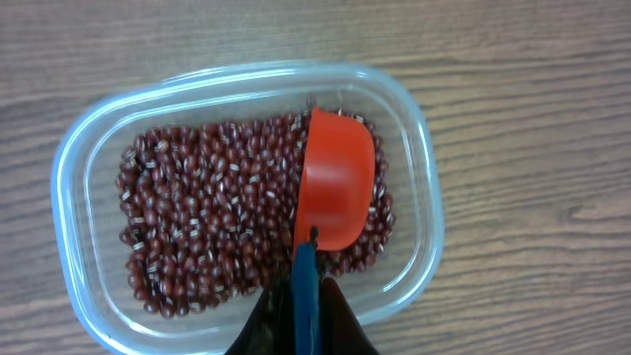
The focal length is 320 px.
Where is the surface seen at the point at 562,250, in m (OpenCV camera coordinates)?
(0.181, 0.055, 0.231)

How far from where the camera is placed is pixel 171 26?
0.200 metres

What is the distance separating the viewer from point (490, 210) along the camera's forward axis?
0.736 ft

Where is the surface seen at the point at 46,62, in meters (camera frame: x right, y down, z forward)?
(-0.160, -0.068, 0.191)

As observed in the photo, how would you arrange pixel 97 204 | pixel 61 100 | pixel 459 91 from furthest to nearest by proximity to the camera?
pixel 459 91 → pixel 61 100 → pixel 97 204

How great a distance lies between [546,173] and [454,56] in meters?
0.108

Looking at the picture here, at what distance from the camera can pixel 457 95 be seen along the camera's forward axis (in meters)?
0.223

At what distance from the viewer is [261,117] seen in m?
0.168

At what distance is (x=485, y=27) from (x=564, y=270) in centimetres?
18.5

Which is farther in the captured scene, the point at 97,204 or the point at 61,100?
the point at 61,100

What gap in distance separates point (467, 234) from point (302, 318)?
0.187 meters

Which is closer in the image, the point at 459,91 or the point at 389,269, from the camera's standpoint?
the point at 389,269

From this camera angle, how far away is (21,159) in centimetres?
18.9

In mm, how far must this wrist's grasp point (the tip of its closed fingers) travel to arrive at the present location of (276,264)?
78

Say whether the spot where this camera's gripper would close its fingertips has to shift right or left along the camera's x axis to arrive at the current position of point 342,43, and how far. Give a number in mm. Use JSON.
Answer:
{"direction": "right", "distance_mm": 20}

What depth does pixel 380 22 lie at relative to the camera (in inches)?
8.57

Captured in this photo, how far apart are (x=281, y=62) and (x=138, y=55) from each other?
0.088m

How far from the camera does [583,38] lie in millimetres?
237

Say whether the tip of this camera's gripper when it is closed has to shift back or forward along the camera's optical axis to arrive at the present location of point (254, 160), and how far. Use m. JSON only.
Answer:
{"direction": "forward", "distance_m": 0.071}

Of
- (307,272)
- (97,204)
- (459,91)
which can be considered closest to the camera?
(307,272)

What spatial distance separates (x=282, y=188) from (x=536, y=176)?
188 mm

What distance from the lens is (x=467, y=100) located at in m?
0.224

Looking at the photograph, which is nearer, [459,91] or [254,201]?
[254,201]

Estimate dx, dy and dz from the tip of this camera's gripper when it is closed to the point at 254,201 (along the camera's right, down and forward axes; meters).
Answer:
(-0.030, -0.022, 0.071)

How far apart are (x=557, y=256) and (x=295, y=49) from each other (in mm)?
237

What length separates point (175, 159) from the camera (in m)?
0.157

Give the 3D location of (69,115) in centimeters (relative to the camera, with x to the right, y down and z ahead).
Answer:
(-14.7, -3.6, 19.2)
